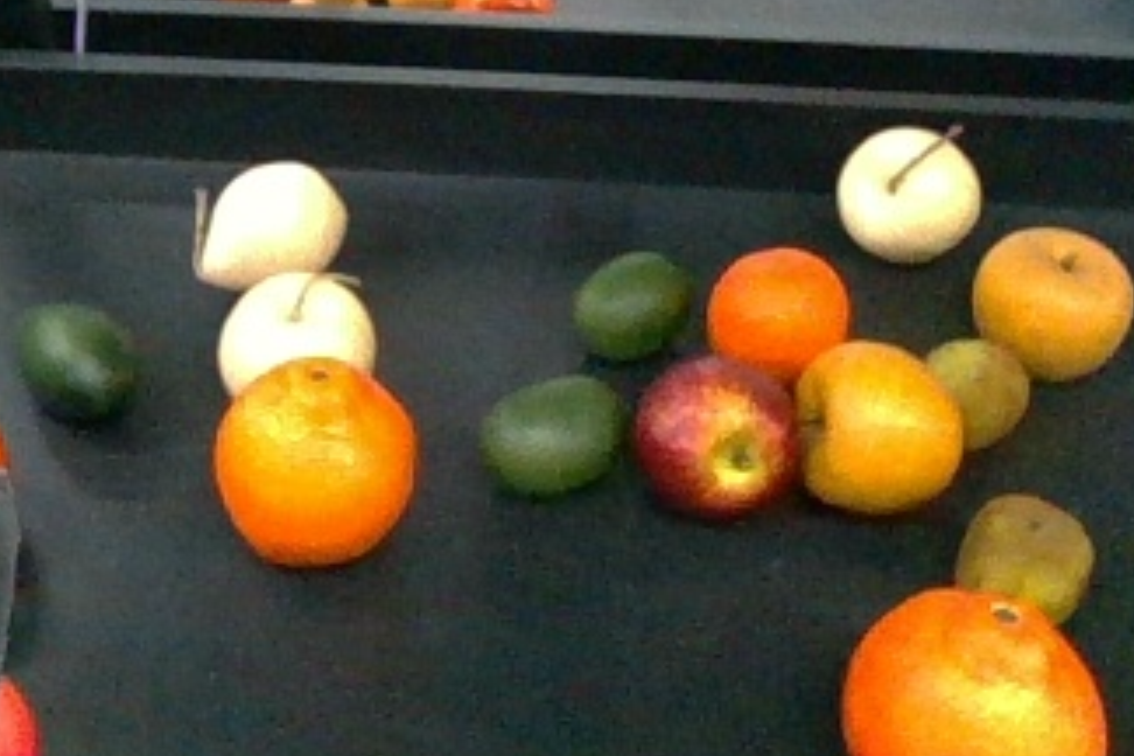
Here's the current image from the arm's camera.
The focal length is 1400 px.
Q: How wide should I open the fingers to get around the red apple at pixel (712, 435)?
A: 8.0cm.
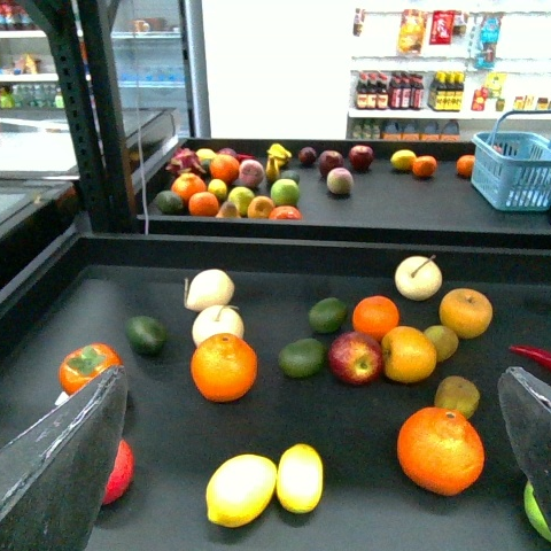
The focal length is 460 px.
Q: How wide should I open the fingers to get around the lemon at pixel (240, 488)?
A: 7.6cm.
